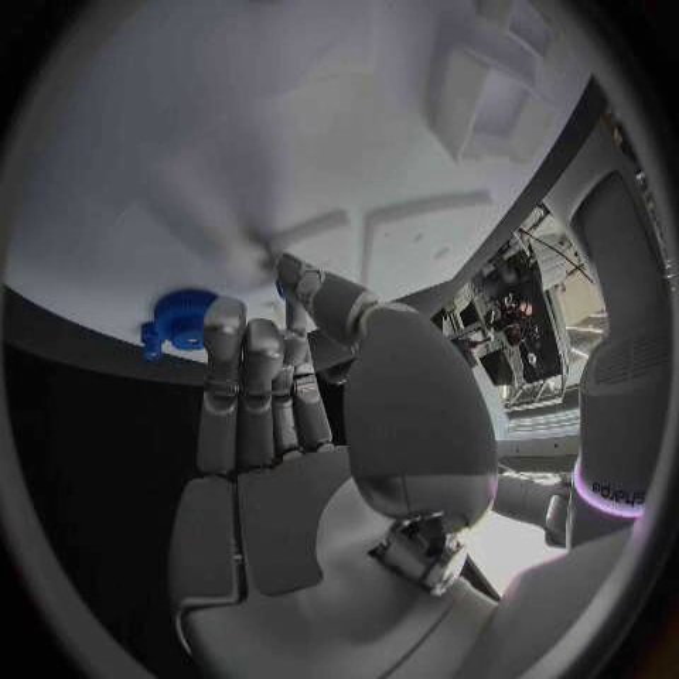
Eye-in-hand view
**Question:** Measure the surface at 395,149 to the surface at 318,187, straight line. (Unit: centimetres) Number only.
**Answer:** 4.5

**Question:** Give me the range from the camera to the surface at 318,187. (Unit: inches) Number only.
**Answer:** 3.5

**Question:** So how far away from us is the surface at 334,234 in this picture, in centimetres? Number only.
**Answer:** 11.0

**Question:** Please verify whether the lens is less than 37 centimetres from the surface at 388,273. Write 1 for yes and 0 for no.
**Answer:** 1

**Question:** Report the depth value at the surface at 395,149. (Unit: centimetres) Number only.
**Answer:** 7.9

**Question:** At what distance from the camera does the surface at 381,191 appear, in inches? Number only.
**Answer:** 4.0

